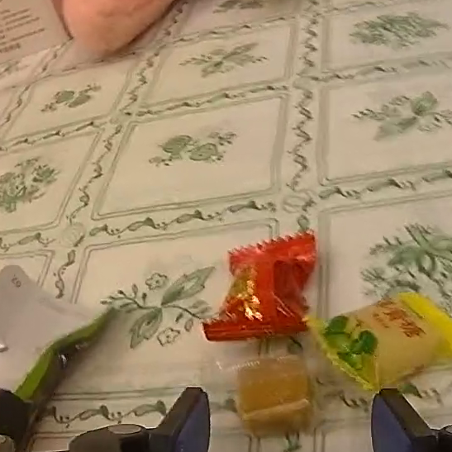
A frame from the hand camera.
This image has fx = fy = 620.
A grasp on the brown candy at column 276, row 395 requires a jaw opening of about 0.023 meters.
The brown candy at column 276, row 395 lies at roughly 0.173 meters from the camera.
